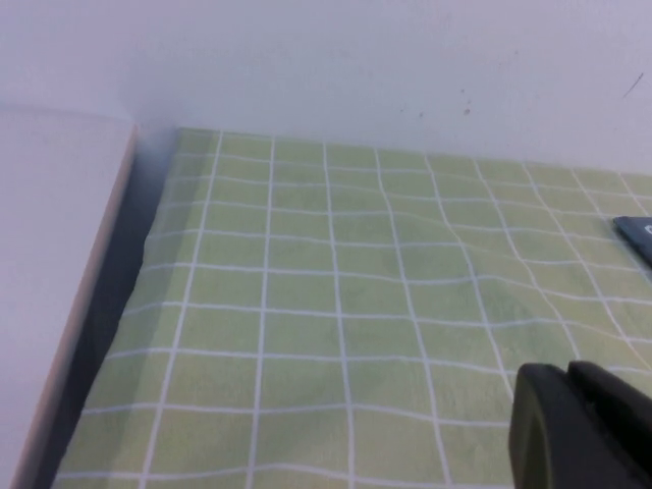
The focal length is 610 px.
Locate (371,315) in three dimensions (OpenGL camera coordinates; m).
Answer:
(0.028, -0.035, -0.352)

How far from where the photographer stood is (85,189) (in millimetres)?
428

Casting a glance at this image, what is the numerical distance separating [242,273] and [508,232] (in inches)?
7.88

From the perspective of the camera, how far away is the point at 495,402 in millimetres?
309

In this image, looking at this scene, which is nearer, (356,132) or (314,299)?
(314,299)

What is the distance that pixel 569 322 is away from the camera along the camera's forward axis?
1.199 feet

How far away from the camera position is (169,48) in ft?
1.535

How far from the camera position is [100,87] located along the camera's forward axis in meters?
0.488

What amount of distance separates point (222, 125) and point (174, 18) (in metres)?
0.092

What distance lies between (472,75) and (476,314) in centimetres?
22.8

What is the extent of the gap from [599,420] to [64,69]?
1.588 feet

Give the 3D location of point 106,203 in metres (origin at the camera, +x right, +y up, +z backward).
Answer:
(-0.146, 0.034, -0.420)

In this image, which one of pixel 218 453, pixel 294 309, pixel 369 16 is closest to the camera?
pixel 218 453

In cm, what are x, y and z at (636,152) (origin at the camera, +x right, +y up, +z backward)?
(28.3, 9.2, -56.0)

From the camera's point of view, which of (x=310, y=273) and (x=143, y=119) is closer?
(x=310, y=273)

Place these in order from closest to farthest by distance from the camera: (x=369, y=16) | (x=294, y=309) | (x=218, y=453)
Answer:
1. (x=218, y=453)
2. (x=294, y=309)
3. (x=369, y=16)

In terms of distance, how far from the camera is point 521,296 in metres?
0.380

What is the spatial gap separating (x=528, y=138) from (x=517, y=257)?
0.171m

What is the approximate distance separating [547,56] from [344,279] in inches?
10.52

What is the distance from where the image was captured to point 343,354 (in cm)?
32.4

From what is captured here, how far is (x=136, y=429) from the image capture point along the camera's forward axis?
272mm

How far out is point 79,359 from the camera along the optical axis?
0.327 m
